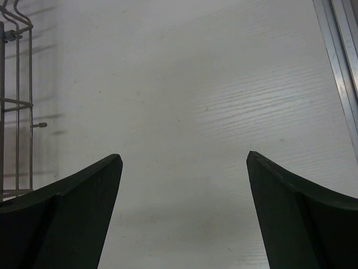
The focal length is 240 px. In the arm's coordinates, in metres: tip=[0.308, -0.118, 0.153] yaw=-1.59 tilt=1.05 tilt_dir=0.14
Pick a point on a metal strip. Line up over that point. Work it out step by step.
Metal strip: pixel (348, 89)
Going straight down, the gripper lands at: (221, 160)
Offset right in the image ≈ 0.143 m
Offset up in the image ≈ 0.076 m
Image right, in the arm's axes = (cos(yaw), sin(yaw)) = (cos(-1.59), sin(-1.59)) = (-0.019, -1.000)
Image up, in the arm's axes = (-sin(yaw), cos(yaw)) = (1.000, -0.019)
Move = offset right · image right + offset up · image up = 0.143 · (-0.019, -1.000) + 0.076 · (1.000, -0.019) = (0.073, -0.144) m
Goal = tip + move = (0.308, -0.118) + (0.073, -0.144) = (0.381, -0.262) m
Length of the move = √(0.073² + (-0.144)²) = 0.161 m
Lined up before moving (within 0.02 m)? 0.161 ≥ 0.02, so no
